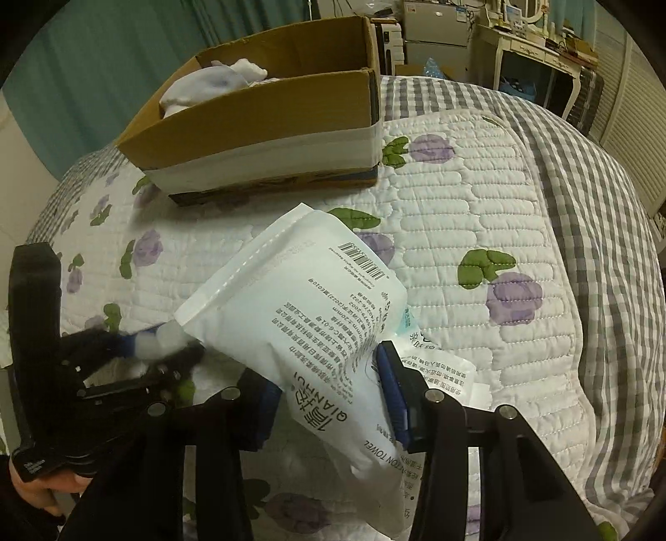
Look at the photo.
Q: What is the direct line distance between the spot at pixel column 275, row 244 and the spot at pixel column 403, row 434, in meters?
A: Best guess: 0.106 m.
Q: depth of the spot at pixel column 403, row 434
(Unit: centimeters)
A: Estimated at 6.7 cm.
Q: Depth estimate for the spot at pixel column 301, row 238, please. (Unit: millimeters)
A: I'd say 132 mm.
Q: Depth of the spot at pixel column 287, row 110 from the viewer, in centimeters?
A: Somewhere near 13.3 cm.
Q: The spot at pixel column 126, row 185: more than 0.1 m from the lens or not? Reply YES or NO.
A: YES
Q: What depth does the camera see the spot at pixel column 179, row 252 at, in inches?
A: Somewhere near 8.4 in.
